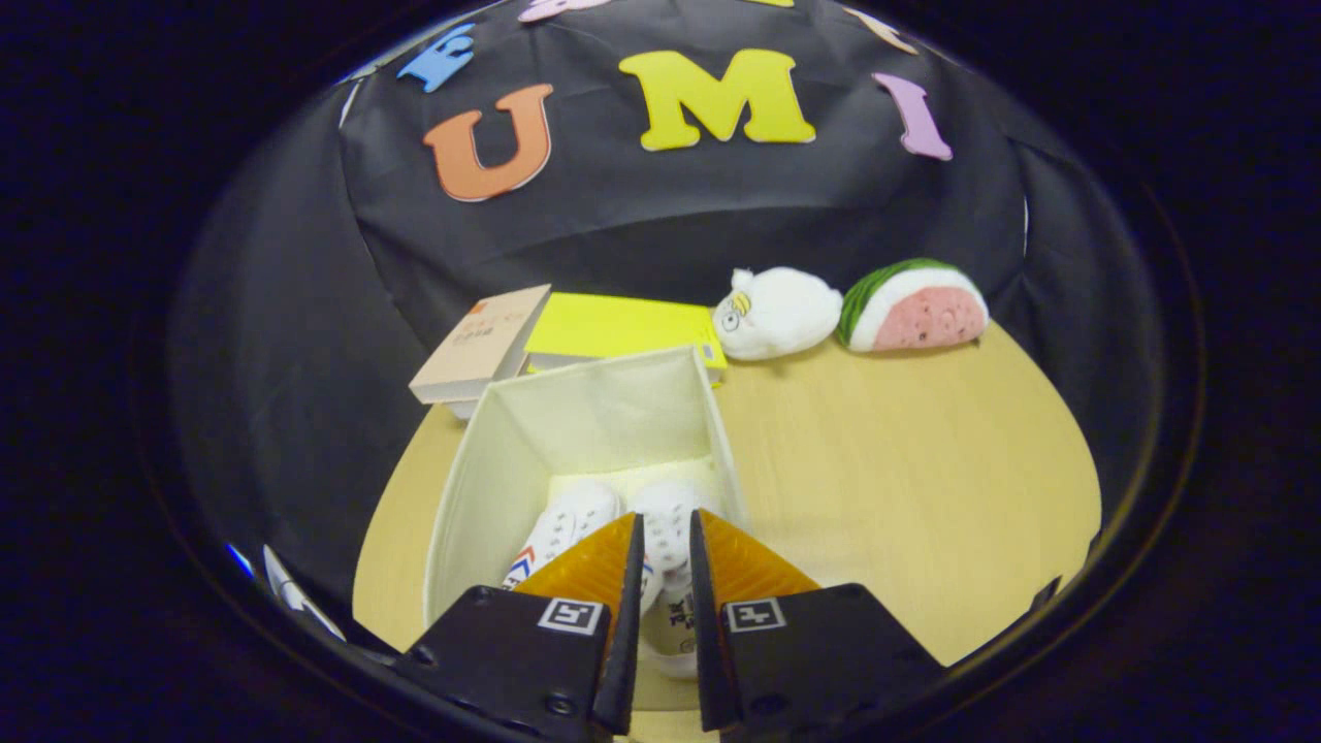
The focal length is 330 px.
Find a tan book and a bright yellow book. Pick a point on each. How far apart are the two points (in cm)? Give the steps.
Tan book: at (475, 359), depth ≈ 40.0 cm
Bright yellow book: at (593, 326), depth ≈ 45.6 cm
Gap in the image plane ≈ 16.9 cm
Depth gap = 45.6 − 40.0 = 5.6 cm
Straight-line distance = √(gap in the image plane² + depth gap²) = √(16.9² + 5.6²) = 17.8 cm
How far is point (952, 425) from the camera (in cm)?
31.5
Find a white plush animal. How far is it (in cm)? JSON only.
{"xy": [777, 316], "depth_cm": 41.9}
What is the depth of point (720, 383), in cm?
46.2
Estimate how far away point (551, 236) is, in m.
0.59
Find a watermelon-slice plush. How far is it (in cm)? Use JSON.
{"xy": [914, 305], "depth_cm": 37.4}
